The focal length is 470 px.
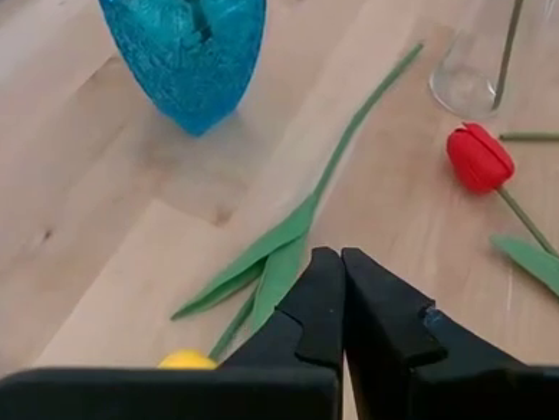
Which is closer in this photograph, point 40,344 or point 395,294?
point 395,294

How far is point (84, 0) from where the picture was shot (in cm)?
36.9

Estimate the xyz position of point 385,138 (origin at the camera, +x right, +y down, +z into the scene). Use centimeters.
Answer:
(7.4, -4.9, 31.8)

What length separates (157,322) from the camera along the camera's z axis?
25.0 centimetres

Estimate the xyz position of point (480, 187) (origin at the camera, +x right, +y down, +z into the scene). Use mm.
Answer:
(126, -14, 286)

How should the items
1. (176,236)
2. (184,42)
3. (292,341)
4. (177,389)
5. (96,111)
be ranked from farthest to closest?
(96,111) → (176,236) → (184,42) → (292,341) → (177,389)

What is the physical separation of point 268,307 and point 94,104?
187mm

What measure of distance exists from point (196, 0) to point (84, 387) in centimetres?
23.6

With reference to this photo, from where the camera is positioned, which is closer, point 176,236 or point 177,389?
point 177,389

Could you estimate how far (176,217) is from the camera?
0.922 feet

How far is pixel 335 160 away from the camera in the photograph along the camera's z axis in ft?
1.008

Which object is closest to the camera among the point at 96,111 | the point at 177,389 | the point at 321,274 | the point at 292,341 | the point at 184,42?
the point at 177,389

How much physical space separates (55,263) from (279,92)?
0.601 ft

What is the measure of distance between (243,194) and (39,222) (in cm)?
12.0

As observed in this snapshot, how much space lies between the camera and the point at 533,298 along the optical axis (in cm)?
26.7

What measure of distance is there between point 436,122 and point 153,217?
204 millimetres

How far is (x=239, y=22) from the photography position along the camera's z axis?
0.252 metres

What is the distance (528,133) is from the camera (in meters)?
0.328

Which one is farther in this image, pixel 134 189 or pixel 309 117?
pixel 309 117

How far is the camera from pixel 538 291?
269 mm

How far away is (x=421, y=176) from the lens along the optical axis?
0.305 m

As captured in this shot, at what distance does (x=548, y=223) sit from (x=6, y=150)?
348 millimetres

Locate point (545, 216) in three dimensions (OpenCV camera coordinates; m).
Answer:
(0.172, 0.004, 0.294)
